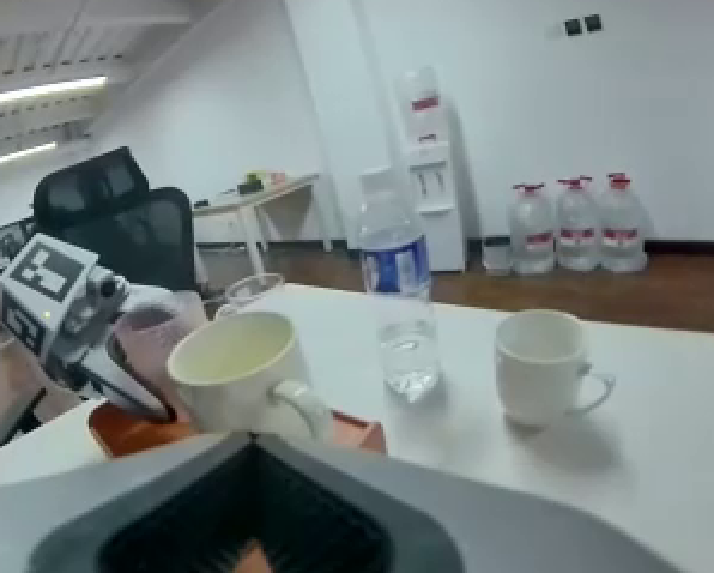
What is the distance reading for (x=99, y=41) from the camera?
9.015ft

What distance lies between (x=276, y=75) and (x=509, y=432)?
321.3cm

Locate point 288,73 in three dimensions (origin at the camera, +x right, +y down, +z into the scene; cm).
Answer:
(-50.3, -179.3, 270.7)

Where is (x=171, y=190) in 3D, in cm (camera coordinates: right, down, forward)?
(-49.9, -26.3, 87.3)

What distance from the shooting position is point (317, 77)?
7.937 feet

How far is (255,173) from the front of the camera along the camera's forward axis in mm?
3173

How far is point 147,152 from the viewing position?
3.96m

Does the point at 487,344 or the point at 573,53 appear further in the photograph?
the point at 573,53

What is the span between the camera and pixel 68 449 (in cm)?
33.1

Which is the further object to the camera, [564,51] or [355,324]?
[564,51]

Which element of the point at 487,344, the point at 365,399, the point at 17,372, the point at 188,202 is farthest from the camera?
the point at 17,372

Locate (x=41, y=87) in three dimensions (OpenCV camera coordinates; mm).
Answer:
(-2898, -1920, 2280)

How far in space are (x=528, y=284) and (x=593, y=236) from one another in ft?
1.53

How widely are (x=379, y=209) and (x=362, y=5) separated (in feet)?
8.67

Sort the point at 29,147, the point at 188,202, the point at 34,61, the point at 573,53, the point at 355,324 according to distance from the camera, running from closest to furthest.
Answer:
the point at 355,324
the point at 188,202
the point at 573,53
the point at 34,61
the point at 29,147

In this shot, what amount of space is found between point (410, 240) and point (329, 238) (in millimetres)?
3041

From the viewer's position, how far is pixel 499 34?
6.368ft

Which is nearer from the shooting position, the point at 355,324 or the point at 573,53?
the point at 355,324

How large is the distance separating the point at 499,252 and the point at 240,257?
8.702ft

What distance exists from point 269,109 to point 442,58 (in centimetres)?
156.7

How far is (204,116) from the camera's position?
3.30 metres

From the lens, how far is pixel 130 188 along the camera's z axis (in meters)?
0.81

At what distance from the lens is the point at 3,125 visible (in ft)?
10.01
